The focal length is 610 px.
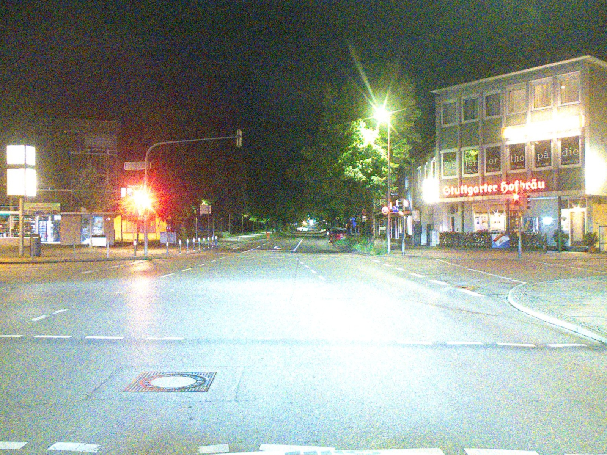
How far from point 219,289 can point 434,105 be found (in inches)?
1148

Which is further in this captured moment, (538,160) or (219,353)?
(538,160)

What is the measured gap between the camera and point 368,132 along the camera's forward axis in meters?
38.1

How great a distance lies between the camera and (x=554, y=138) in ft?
114

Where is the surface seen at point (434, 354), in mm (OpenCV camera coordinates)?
(1619, 1497, 7608)

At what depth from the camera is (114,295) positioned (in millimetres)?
13410

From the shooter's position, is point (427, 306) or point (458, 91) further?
point (458, 91)

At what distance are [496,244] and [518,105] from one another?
8160mm

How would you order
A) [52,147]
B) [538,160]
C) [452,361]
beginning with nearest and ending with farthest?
[452,361]
[538,160]
[52,147]

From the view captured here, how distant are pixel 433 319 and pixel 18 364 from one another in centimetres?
652

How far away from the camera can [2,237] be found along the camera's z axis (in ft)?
166

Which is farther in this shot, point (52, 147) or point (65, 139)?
point (65, 139)

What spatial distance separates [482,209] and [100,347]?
128 feet

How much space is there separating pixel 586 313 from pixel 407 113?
98.2ft

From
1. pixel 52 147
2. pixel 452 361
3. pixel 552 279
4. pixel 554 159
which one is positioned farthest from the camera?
pixel 52 147

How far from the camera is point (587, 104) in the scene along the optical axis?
33.3 meters

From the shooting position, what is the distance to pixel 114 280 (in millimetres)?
18154

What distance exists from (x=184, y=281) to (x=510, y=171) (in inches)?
1016

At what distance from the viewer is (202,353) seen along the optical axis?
734 cm

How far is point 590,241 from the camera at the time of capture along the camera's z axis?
3500 cm

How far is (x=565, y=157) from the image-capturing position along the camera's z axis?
4010 cm

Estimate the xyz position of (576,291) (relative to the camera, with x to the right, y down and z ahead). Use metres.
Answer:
(6.24, 1.40, 14.03)

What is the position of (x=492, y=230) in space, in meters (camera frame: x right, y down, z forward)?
(12.46, 0.19, 40.44)
